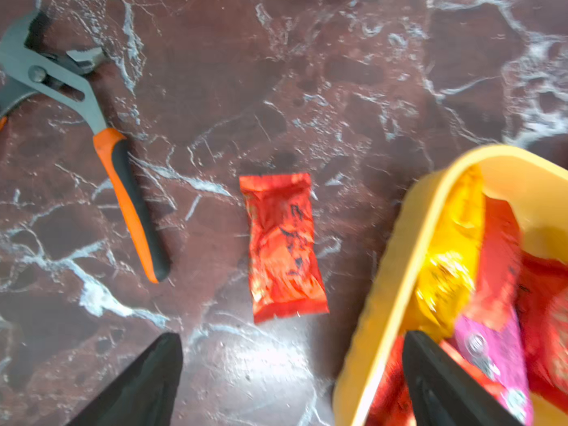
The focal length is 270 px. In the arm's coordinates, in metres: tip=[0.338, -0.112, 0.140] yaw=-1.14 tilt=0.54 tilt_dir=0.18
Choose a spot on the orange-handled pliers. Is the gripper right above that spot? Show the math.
Orange-handled pliers: pixel (44, 73)
Where the gripper would land: (271, 274)
Gap right in the picture ≈ -0.159 m
Gap up in the picture ≈ 0.133 m
Picture right, in the arm's axes = (cos(yaw), sin(yaw)) = (cos(-1.14), sin(-1.14)) = (0.418, -0.909)
Picture up, in the arm's axes = (-sin(yaw), cos(yaw)) = (0.909, 0.418)
Move = gap right · picture right + gap up · picture up = -0.159 · (0.418, -0.909) + 0.133 · (0.909, 0.418) = (0.054, 0.200) m
New position = tip + move = (0.338, -0.112) + (0.054, 0.200) = (0.392, 0.088) m
Distance to move = √(0.054² + 0.200²) = 0.207 m
Lined up (within 0.02 m)? 0.207 ≥ 0.02, so no
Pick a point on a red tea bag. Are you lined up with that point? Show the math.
Red tea bag: pixel (285, 279)
Where the gripper would land: (271, 274)
Gap right in the picture ≈ 0.010 m
Gap up in the picture ≈ -0.003 m
Picture right, in the arm's axes = (cos(yaw), sin(yaw)) = (cos(-1.14), sin(-1.14)) = (0.418, -0.909)
Picture up, in the arm's axes = (-sin(yaw), cos(yaw)) = (0.909, 0.418)
Move = gap right · picture right + gap up · picture up = 0.010 · (0.418, -0.909) + (-0.003) · (0.909, 0.418) = (0.001, -0.010) m
New position = tip + move = (0.338, -0.112) + (0.001, -0.010) = (0.339, -0.122) m
Distance to move = √(0.001² + (-0.010)²) = 0.010 m
Lined up (within 0.02 m)? 0.010 < 0.02, so yes
